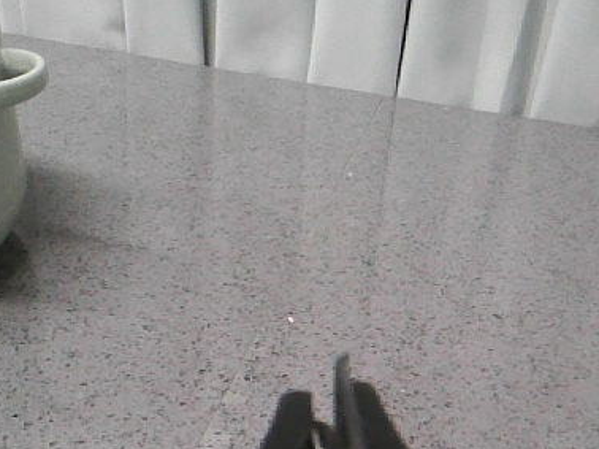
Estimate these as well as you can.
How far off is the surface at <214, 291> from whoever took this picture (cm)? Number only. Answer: 44
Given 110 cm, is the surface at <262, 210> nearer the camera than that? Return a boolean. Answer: true
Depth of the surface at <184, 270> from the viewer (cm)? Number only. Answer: 46
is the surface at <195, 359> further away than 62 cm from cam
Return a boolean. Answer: false
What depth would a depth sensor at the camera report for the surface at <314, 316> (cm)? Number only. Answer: 43
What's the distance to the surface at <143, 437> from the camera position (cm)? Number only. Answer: 34
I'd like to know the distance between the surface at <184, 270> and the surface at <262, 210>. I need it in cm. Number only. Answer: 9
